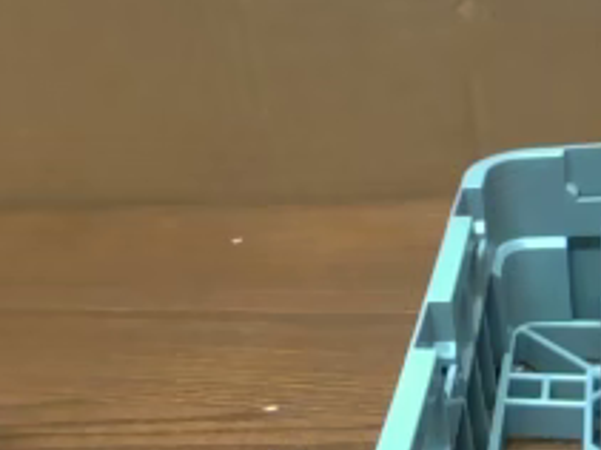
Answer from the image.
- Is point column 528, row 368 nearer to the camera than point column 266, row 203, or the other way round? Reply in plain English.
- Of point column 528, row 368 and point column 266, row 203, the one nearer the lens is point column 528, row 368.
- What is the direct line distance between point column 129, row 46 and point column 462, row 340? Reply in plain English.
- The real-world distance between point column 129, row 46 and point column 462, row 340 is approximately 42 cm.
- depth of point column 462, row 340
Reply in plain English.
- Point column 462, row 340 has a depth from the camera of 33 cm.
